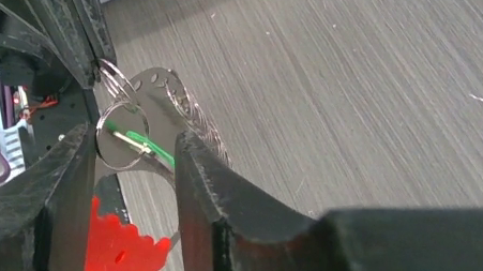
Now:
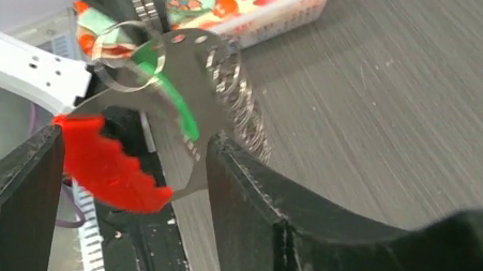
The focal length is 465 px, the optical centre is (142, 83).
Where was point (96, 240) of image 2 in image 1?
hidden
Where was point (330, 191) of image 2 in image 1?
[283, 126]
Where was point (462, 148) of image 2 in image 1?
[427, 73]
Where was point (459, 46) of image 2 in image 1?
out of view
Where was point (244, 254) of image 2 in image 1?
on the gripper
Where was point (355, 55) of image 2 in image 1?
out of view
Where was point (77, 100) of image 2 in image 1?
out of view
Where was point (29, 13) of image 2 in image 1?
out of view
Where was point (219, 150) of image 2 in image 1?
on the gripper
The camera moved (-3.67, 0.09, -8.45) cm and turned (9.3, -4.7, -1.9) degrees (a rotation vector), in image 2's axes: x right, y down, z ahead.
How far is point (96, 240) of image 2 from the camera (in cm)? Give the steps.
Match in image 1: hidden, so can't triangulate
Estimated depth: about 59.5 cm
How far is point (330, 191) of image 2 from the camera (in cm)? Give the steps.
Match in image 1: (283, 126)
Lens distortion: small
Without the rotation = (283, 126) rotated by (-9.3, 4.7, 1.9) degrees = (328, 212)
Disparity in y = 212 - 191 = 21 px
Pixels from centre = 212 - 83 = 129 px
Depth = (focal length * move down - pixels from centre * move ahead) / disparity = (465 * 0.09 - 129 * (-8.45)) / 21 = (41.85 - (-1090.05)) / 21 = 1131.9 / 21 = 53.9 cm
